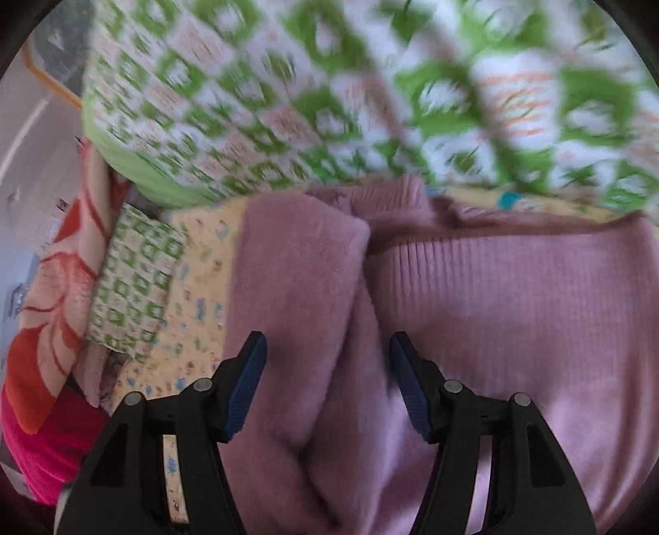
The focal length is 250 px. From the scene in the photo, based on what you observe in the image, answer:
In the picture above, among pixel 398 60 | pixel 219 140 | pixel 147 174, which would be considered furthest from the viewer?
pixel 147 174

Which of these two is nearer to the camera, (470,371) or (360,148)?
(470,371)

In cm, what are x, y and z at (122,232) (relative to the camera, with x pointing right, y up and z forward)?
(-44.3, 8.5, 41.4)

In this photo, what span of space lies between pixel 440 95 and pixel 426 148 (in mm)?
42

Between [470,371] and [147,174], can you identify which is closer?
[470,371]

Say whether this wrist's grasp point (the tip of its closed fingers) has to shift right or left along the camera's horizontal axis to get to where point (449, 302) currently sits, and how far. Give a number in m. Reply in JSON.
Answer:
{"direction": "right", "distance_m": 0.054}

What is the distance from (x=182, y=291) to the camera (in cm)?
38.3

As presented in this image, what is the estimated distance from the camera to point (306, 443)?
0.108 meters

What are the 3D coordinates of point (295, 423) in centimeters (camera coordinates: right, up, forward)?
(-1.5, -7.3, 10.5)

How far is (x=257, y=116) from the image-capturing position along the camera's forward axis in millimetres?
165

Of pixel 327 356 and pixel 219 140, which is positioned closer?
pixel 327 356

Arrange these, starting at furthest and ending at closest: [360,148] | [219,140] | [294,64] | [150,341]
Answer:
1. [150,341]
2. [219,140]
3. [360,148]
4. [294,64]

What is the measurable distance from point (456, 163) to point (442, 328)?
0.097m

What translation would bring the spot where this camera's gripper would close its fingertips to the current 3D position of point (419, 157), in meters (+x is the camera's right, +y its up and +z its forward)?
(0.056, 0.107, 0.009)

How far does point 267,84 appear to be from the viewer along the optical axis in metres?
0.126

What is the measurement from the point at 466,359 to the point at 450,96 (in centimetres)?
11.9

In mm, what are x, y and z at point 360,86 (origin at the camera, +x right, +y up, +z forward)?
(17, 95, 104)

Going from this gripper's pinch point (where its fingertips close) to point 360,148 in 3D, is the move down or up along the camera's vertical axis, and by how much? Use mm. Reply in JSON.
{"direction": "up", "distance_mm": 121}

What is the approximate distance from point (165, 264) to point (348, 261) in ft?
1.492

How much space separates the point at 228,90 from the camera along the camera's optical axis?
139 millimetres

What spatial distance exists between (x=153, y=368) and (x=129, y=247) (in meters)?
0.261

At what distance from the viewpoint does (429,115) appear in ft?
0.333

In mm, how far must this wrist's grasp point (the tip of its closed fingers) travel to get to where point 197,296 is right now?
287

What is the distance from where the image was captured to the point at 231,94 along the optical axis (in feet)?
0.468

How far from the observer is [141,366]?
0.455 meters

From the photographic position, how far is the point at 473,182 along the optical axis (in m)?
0.135

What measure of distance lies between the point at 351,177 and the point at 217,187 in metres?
0.224
